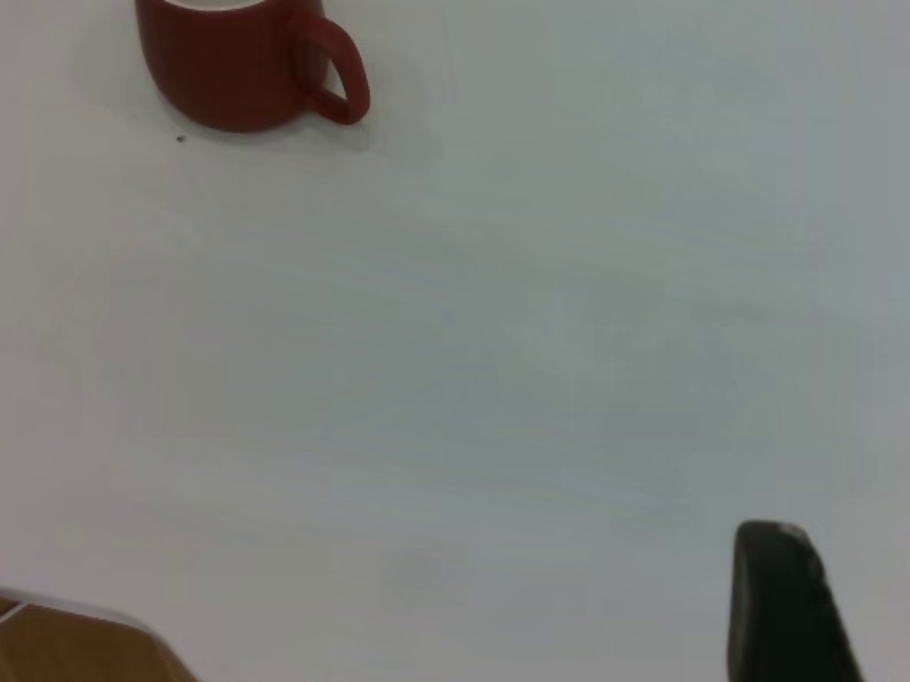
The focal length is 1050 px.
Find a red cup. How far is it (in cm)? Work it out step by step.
Location: (233, 30)
Opposite edges: (138, 29), (323, 9)
Apparent size = √((323 - 138)² + (29 - 9)²) = 186 px
Real size ≈ 9.1 cm
Distance = focal length × real size / apparent size = 1050 × 9.1 / 186 = 51.4 cm
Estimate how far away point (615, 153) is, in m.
0.599
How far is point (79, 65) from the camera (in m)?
0.597
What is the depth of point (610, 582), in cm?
47.5
